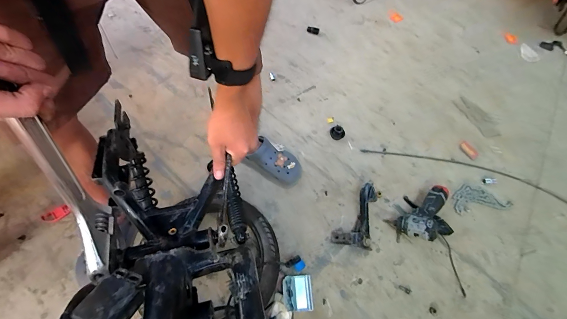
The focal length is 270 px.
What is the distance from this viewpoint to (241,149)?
0.430 meters

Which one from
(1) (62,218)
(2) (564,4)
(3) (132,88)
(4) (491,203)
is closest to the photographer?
(1) (62,218)

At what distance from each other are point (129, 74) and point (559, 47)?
6.241ft

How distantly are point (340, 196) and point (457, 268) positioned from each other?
0.386 meters

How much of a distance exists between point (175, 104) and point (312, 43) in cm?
68.4

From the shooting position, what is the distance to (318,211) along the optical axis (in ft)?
2.825

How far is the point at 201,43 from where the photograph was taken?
14.60 inches

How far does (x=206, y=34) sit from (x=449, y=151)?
981 mm

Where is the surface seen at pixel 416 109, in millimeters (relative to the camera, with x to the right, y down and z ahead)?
(535, -201, 1100)

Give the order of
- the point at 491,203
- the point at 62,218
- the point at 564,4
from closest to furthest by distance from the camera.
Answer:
the point at 62,218
the point at 491,203
the point at 564,4

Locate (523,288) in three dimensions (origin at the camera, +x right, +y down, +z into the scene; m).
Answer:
(0.682, 0.366, 0.779)

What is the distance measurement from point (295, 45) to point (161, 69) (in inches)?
23.35

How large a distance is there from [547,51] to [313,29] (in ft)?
3.564

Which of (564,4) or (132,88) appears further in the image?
(564,4)

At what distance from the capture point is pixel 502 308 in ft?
2.473

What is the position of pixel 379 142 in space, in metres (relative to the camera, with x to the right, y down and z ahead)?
(0.359, -0.063, 1.017)

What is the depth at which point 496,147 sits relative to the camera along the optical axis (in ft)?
3.311

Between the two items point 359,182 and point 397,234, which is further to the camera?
point 359,182

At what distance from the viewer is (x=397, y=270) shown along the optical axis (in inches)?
30.55

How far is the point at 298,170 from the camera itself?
875 millimetres

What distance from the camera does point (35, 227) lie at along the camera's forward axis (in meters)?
0.786

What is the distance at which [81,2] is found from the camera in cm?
37.4

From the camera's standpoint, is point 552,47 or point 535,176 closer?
point 535,176
